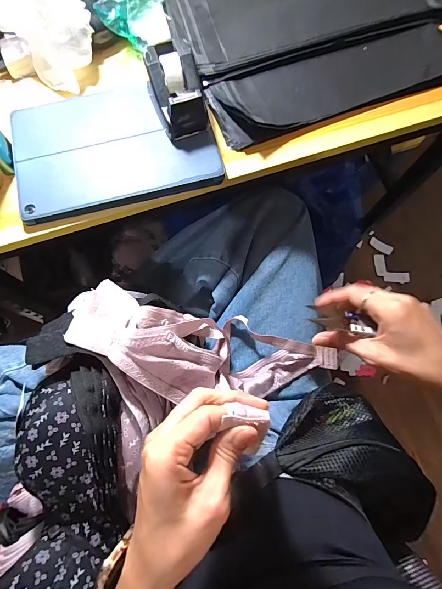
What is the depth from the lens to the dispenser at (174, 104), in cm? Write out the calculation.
Edge pixels: (162, 42), (190, 136)
Physical span across the view ≈ 11.4 cm
Span in pixels = √((190 − 162)² + (136 − 42)²) = 98 px
Focal length ≈ 320 px
Depth = focal length × physical span ÷ span in pixels = 320 × 11.4 ÷ 98 = 37.2 cm
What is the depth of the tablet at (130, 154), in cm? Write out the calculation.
Edge pixels: (14, 175), (212, 130)
Physical span across the view ≈ 24.8 cm
Span in pixels = √((212 − 14)² + (175 − 130)²) = 203 px
Depth = focal length × physical span ÷ span in pixels = 320 × 24.8 ÷ 203 = 39.1 cm
